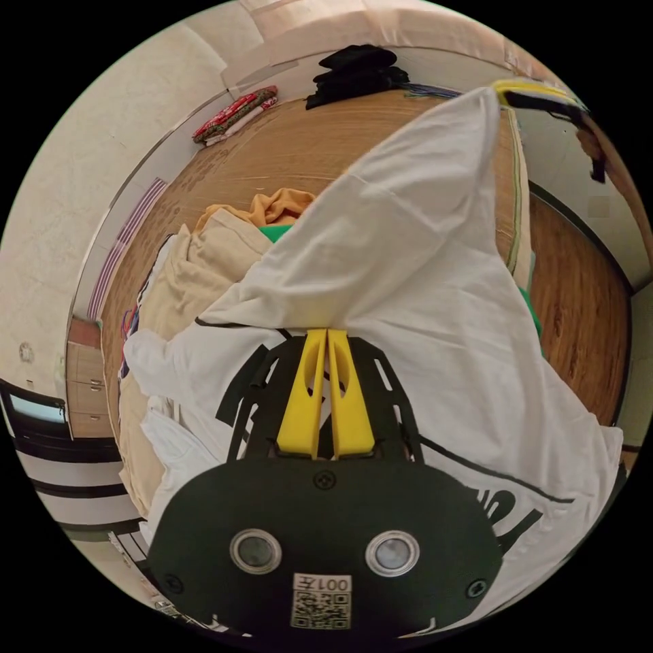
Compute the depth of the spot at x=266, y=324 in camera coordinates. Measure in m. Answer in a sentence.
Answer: From the lens, the spot at x=266, y=324 is about 0.132 meters away.
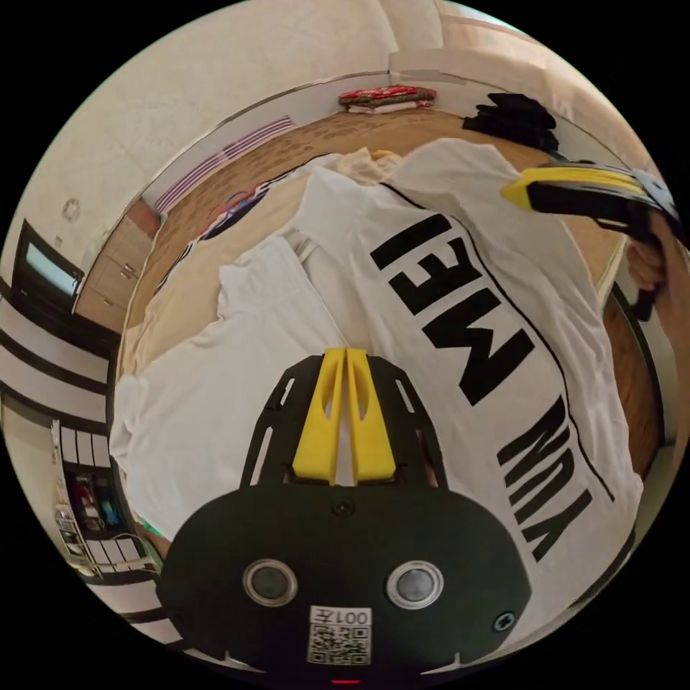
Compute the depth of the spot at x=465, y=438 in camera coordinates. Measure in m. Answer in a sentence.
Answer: From the lens, the spot at x=465, y=438 is about 0.115 meters away.
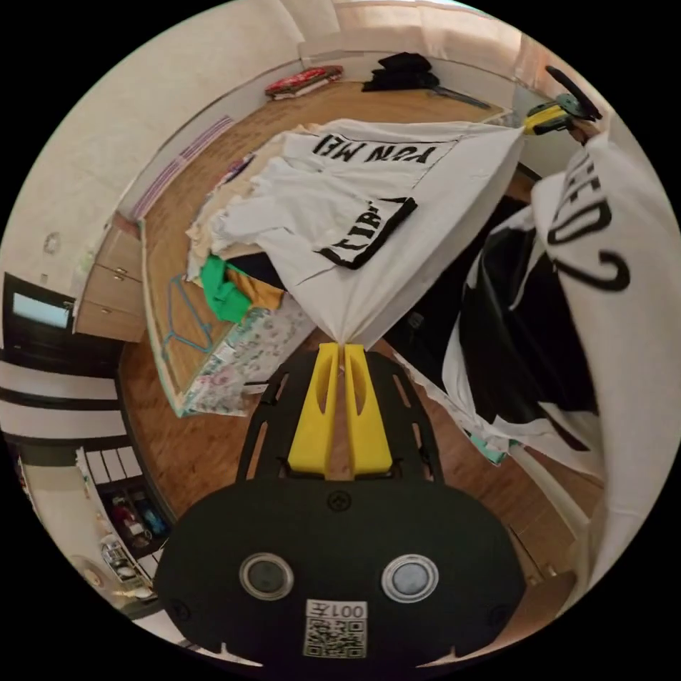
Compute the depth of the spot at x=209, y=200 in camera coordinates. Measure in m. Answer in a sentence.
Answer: From the lens, the spot at x=209, y=200 is about 0.532 meters away.
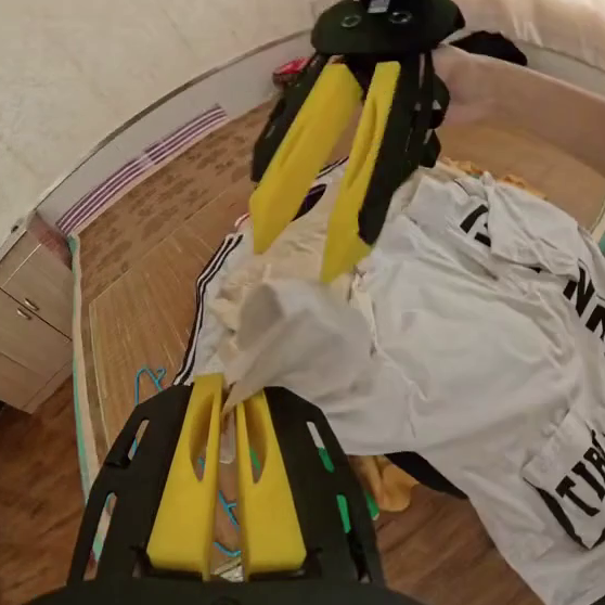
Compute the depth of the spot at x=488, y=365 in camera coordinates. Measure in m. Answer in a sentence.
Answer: From the lens, the spot at x=488, y=365 is about 0.343 meters away.
